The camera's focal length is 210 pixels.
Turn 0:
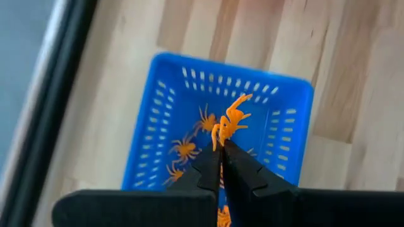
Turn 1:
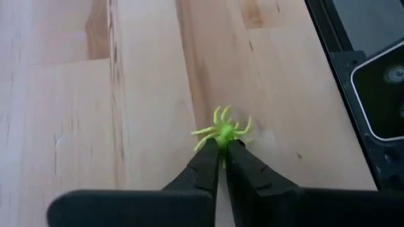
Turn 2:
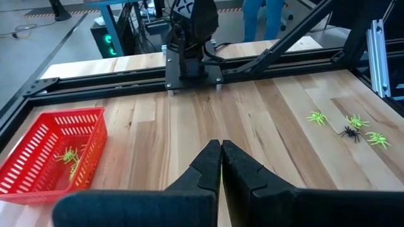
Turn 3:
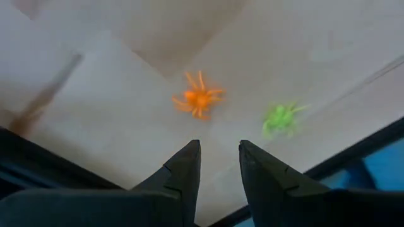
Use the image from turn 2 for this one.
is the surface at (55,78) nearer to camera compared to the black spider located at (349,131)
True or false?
False
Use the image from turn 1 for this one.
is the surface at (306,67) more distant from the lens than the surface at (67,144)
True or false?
True
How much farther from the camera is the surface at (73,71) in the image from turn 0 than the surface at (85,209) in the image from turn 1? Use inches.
6.5 inches
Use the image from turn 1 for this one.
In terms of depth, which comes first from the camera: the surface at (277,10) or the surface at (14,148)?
The surface at (14,148)
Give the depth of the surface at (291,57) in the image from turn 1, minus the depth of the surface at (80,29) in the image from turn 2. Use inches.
-117.6 inches
